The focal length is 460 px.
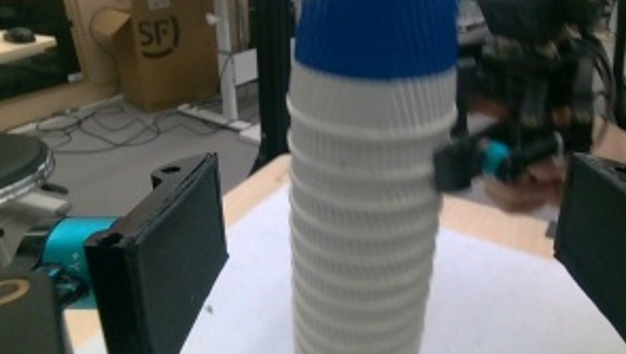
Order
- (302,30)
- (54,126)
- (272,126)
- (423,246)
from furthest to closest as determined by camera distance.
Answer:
(54,126)
(272,126)
(423,246)
(302,30)

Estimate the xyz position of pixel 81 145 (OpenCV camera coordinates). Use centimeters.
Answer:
(-109.8, -15.2, 228.6)

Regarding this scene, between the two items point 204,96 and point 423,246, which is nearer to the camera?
point 423,246

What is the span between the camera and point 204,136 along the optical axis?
2381 millimetres

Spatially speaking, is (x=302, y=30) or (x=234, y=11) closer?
(x=302, y=30)

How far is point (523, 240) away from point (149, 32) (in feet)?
7.715

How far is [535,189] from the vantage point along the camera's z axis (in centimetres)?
27.5

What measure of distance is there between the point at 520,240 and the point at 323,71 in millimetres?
517

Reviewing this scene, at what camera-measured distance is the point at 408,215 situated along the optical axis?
0.206 metres

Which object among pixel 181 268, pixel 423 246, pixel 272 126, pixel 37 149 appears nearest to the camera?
pixel 181 268

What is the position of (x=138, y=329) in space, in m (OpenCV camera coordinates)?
(-0.026, 0.023, 0.070)

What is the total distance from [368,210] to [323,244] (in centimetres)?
3.2

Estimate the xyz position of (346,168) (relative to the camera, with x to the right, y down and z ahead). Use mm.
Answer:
(15, -4, 197)

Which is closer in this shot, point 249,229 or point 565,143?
point 565,143

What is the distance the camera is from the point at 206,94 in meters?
2.802

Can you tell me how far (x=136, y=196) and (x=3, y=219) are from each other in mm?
449

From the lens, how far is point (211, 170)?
9.3cm

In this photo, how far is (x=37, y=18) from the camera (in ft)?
8.007

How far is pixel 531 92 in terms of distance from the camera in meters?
0.219

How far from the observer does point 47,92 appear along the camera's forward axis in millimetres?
2549

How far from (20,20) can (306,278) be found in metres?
2.710

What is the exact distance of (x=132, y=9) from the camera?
7.854ft

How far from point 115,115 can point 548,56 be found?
268.8cm
